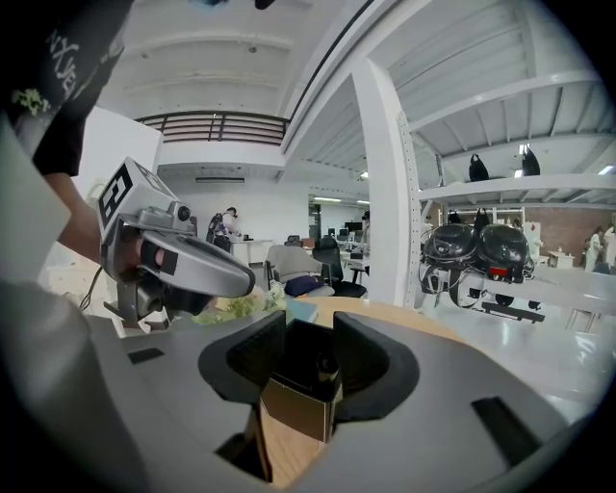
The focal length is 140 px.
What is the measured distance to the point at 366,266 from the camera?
6.596 ft

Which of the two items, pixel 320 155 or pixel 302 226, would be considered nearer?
pixel 320 155

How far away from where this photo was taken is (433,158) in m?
2.155

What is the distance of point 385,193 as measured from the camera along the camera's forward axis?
769mm

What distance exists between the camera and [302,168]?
3.184 metres

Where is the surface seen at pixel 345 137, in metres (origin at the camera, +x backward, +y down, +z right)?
(-2.182, -1.886, 0.639)

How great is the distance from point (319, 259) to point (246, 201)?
285.3 cm

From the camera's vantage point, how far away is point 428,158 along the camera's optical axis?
88.34 inches

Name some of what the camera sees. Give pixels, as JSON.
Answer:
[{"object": "marker", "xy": [328, 365]}, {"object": "holder", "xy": [300, 403]}]

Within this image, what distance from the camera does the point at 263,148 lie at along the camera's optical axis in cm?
269.3

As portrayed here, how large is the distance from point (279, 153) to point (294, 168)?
496mm

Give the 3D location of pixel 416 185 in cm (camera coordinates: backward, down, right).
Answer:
(-68.1, -33.5, 60.9)

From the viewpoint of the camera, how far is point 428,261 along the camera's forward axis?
67.5 cm

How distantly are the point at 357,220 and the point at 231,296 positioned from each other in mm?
5944

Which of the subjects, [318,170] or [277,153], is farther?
[318,170]

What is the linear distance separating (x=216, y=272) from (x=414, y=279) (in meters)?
0.965

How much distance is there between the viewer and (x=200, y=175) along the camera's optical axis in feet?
10.051

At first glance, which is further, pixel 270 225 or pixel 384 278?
pixel 270 225
